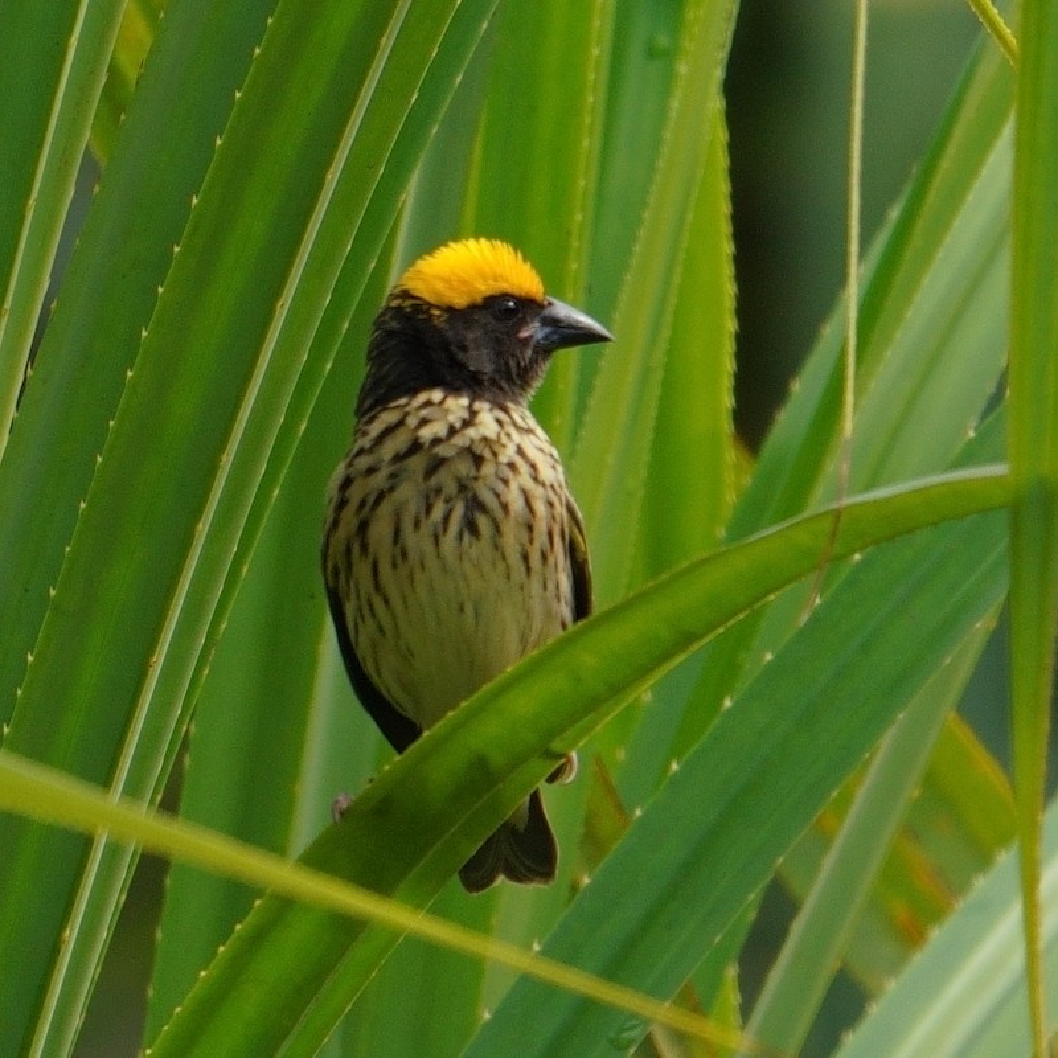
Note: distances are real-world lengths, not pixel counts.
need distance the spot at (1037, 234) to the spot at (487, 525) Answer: 12.2 inches
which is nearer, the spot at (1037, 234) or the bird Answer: the spot at (1037, 234)
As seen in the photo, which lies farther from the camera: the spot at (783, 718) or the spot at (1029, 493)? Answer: the spot at (783, 718)
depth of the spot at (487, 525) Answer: 24.3 inches
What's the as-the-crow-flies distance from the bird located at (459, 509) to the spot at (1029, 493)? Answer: 12.2 inches
